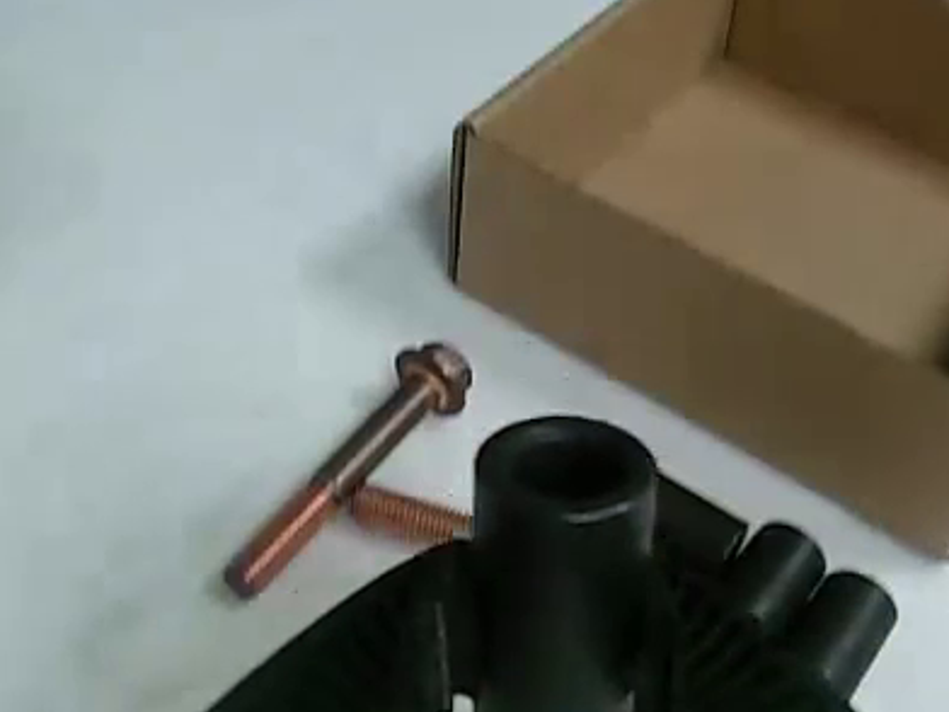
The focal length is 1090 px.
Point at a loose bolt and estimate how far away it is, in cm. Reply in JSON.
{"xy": [347, 466], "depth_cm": 24.9}
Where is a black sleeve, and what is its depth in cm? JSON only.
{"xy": [562, 541], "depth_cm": 11.5}
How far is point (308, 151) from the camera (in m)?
0.332
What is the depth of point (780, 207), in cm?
34.3
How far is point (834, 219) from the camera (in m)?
0.343
